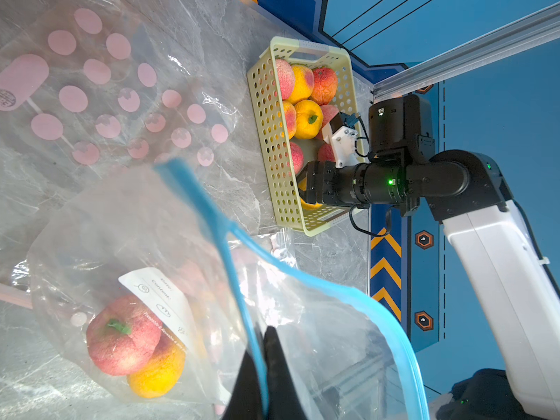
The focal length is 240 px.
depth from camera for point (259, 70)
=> 14.9 inches
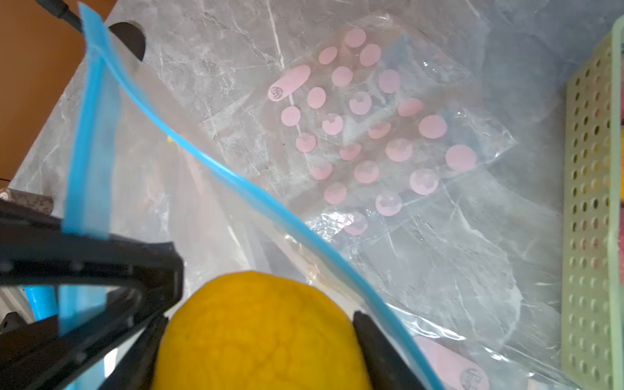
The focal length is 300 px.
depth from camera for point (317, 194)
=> 14.8 inches
